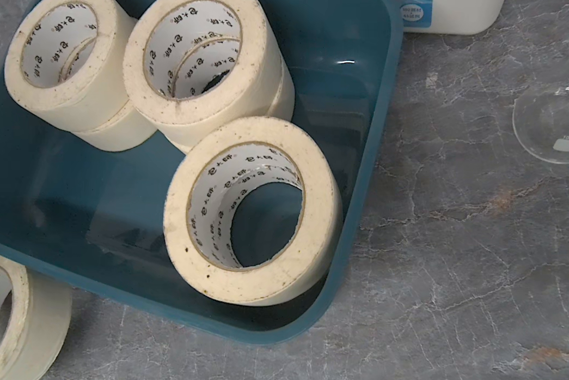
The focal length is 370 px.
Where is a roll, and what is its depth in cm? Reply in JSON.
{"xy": [259, 151], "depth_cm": 25.0}
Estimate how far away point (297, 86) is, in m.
0.328
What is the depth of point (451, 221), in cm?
27.0
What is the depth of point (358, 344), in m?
0.268
